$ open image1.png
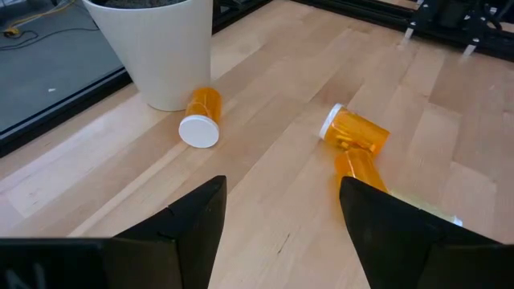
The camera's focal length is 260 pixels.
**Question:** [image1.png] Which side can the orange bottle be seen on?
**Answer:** right

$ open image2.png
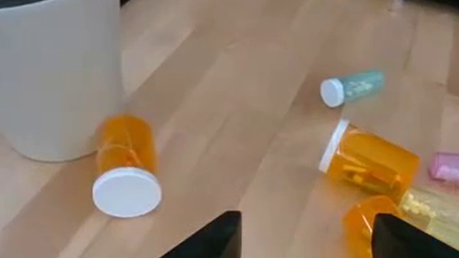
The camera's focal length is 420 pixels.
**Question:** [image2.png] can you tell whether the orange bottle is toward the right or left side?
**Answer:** left

